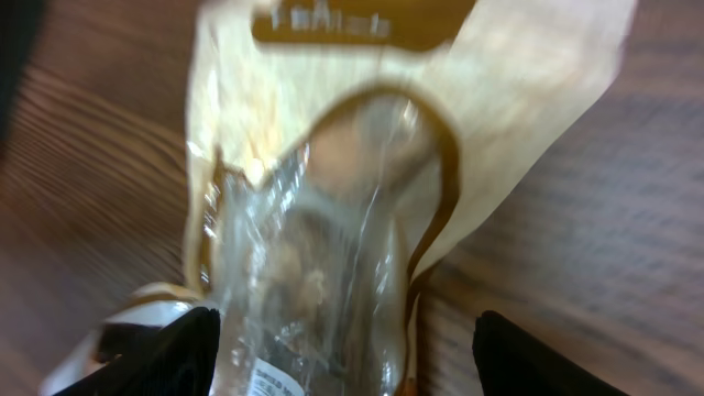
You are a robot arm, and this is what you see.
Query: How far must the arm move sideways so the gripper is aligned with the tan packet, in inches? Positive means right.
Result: 1.3
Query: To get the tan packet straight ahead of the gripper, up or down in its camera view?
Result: up
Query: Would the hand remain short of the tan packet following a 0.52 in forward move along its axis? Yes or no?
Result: Yes
